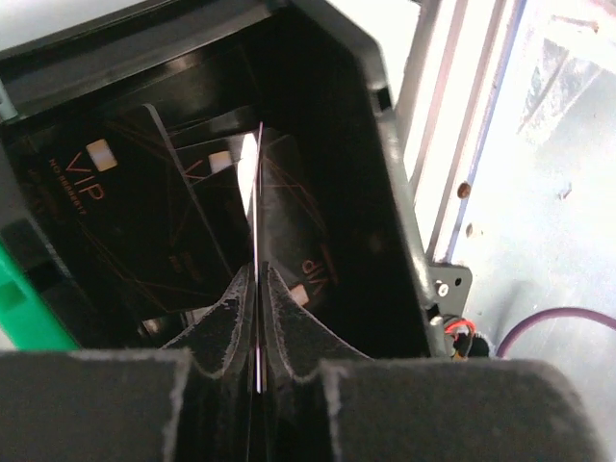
Would you say the black box at (375, 144) is to the right of my fingertips? Answer yes or no.

yes

Given a maximum fingertip travel of 7 centimeters, is the thin credit card at (256, 192) out of reach of the gripper? Answer yes or no.

no

Is it true that advancing the gripper 1.4 centimeters would make its fingertips undershoot the black box at (375, 144)? Answer yes or no.

yes

